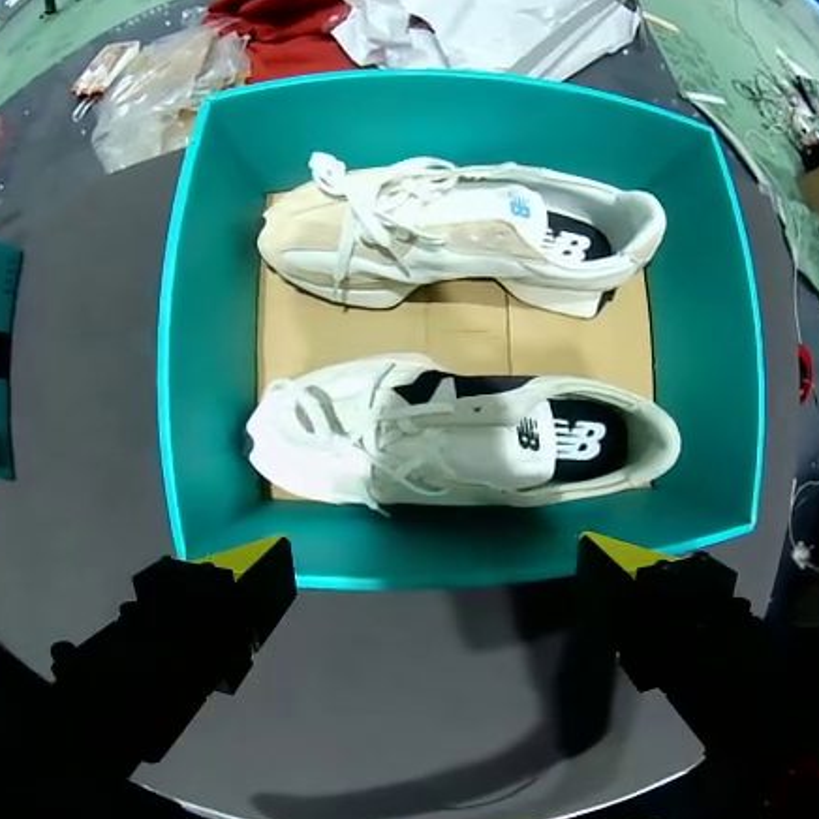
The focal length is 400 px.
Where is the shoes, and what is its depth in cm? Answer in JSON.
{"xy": [464, 438], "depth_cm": 22.8}
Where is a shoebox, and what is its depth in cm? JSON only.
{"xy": [211, 342], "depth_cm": 22.6}
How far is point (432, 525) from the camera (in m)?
0.261
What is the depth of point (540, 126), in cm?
23.3
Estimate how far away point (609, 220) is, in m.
0.258
